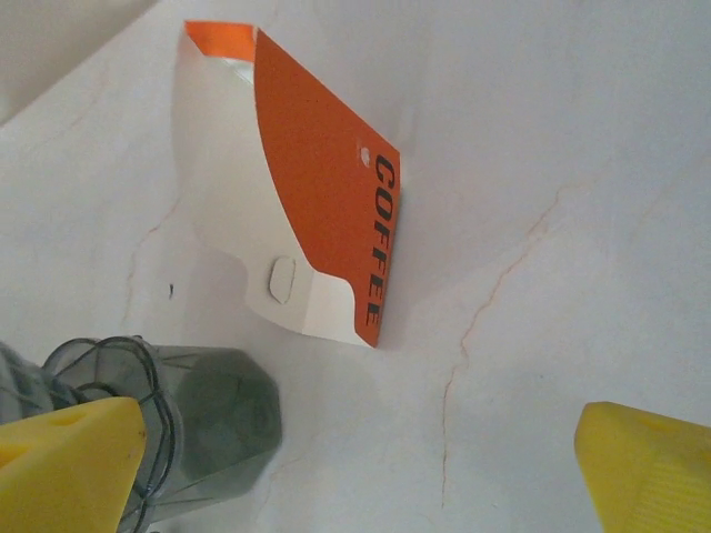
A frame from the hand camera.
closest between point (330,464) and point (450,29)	point (330,464)
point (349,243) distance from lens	215 millimeters
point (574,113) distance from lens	253 millimeters
